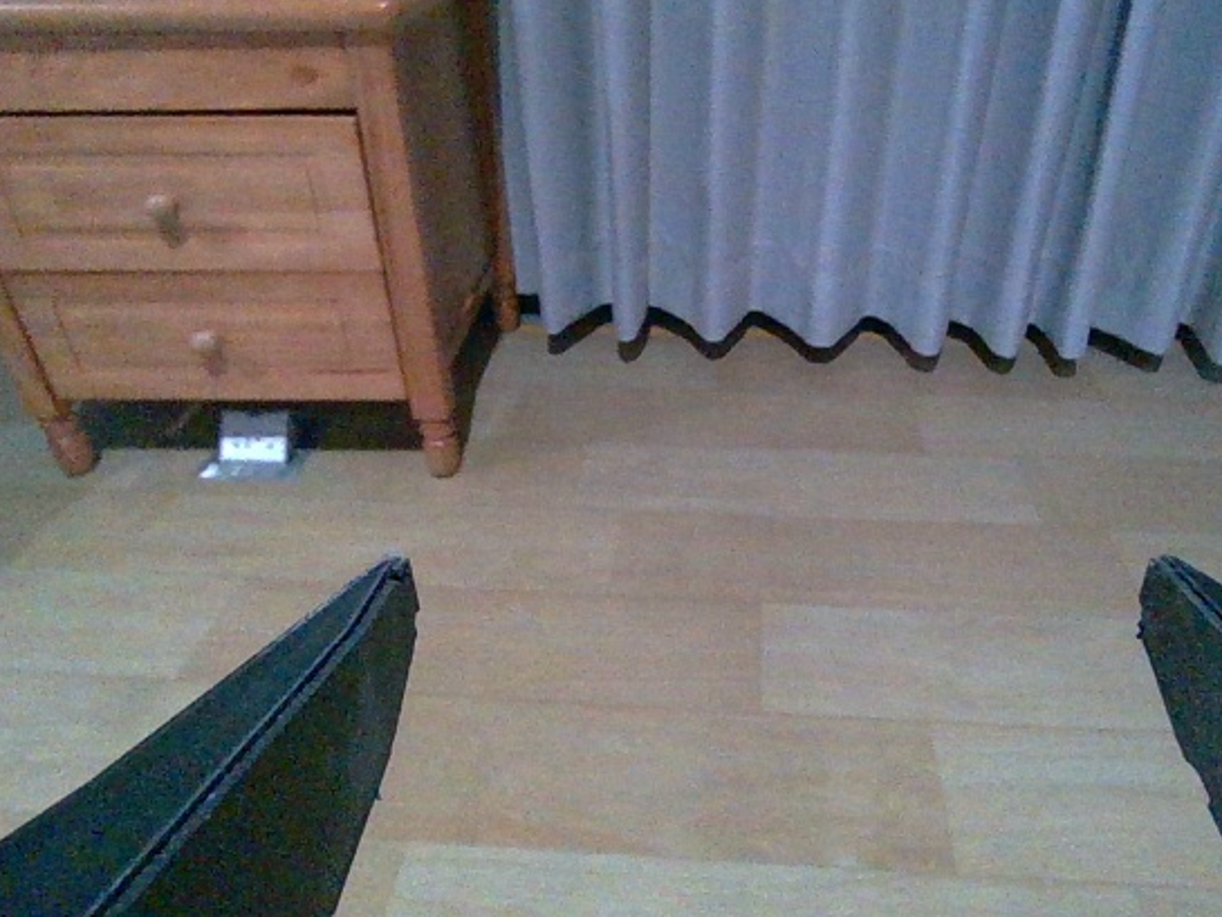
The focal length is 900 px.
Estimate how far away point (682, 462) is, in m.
1.04
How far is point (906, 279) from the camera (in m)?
1.14
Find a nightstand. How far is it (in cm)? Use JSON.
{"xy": [243, 198], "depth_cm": 80.8}
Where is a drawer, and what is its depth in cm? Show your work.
Location: (84, 193)
Edge pixels: (181, 117), (181, 270)
Apparent size = 270 - 117 = 153 px
True size ≈ 14.2 cm
Distance from the camera = focal length · true size / apparent size = 900 · 14.2 / 153 = 83.5 cm
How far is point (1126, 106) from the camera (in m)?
0.96
